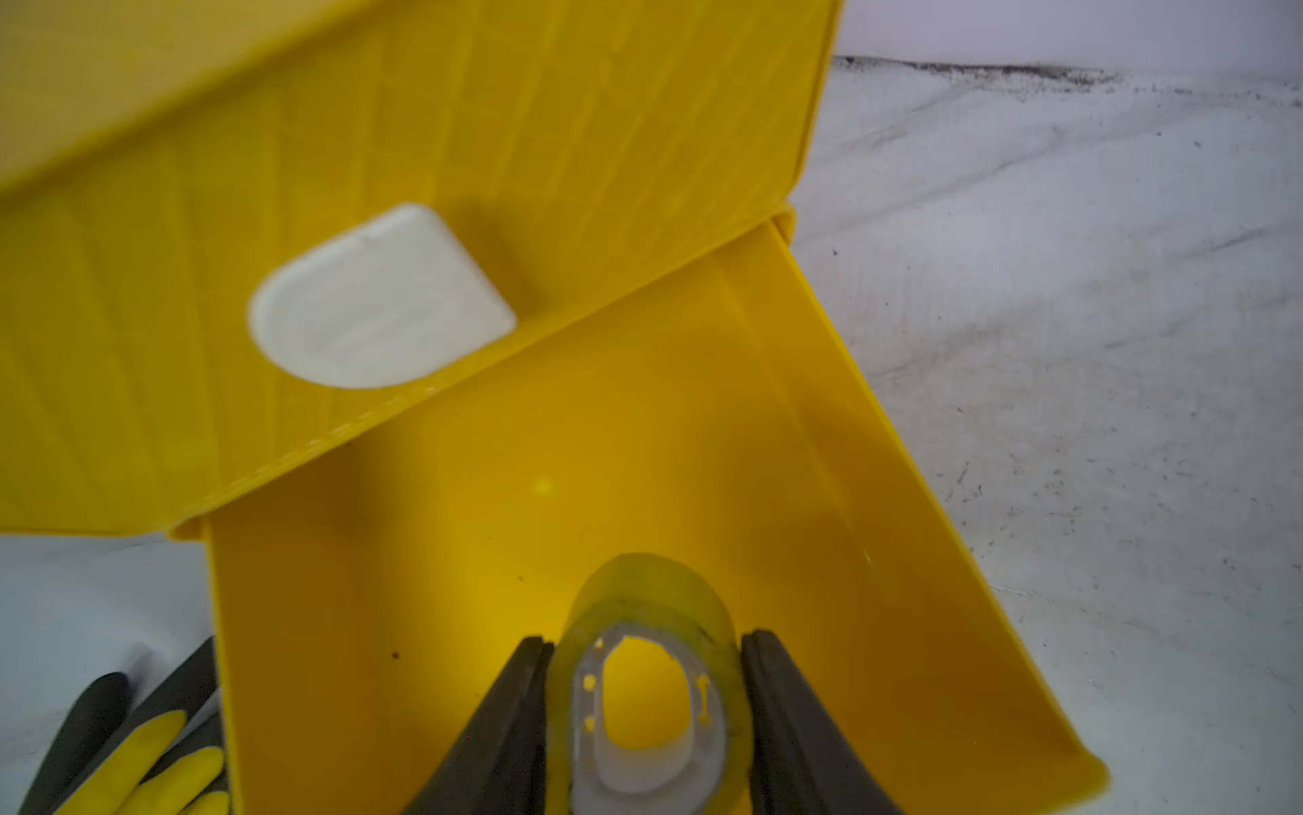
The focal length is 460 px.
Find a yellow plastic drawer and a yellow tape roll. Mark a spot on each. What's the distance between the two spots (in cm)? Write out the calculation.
Yellow plastic drawer: at (685, 431), depth ≈ 17.7 cm
Yellow tape roll: at (645, 598), depth ≈ 7.8 cm
Offset in the image plane ≈ 2.5 cm
Depth offset = 17.7 − 7.8 = 9.9 cm
Distance = √(offset in the image plane² + depth offset²) = √(2.5² + 9.9²) = 10.2 cm
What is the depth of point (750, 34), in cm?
7.6
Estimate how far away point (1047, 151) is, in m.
0.283
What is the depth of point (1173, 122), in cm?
27.6
